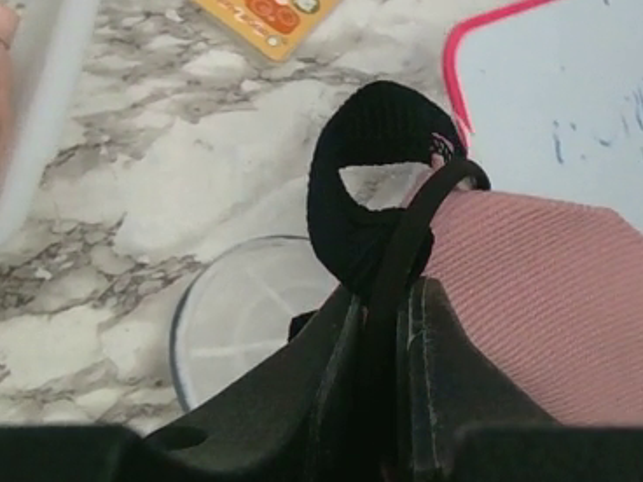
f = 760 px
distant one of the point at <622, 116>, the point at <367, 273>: point at <622, 116>
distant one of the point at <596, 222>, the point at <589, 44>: point at <589, 44>
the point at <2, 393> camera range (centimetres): 43
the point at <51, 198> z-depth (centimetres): 47
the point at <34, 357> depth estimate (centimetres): 44
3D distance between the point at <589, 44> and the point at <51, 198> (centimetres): 33
